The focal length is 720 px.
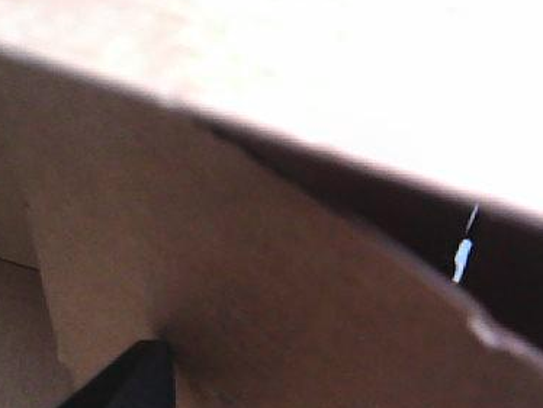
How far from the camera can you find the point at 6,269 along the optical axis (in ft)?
0.897

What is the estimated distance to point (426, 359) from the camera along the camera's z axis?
3.28 inches

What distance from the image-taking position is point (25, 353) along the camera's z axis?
0.253 meters

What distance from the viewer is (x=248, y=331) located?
10.8 cm

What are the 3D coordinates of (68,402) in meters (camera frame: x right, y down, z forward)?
(-0.027, 0.026, 0.098)

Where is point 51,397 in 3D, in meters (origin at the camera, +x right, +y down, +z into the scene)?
(-0.072, 0.063, 0.244)

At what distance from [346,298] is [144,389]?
0.036 metres

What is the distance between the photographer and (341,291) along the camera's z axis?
87mm

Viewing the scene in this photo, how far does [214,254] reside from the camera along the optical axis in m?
0.103

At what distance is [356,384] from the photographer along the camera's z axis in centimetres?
9.6

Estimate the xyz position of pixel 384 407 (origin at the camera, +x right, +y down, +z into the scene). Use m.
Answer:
(0.015, 0.027, 0.095)

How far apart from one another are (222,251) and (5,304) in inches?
7.38

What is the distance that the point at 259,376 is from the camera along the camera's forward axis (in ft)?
0.371

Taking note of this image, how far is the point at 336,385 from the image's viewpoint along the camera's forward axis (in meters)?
0.100
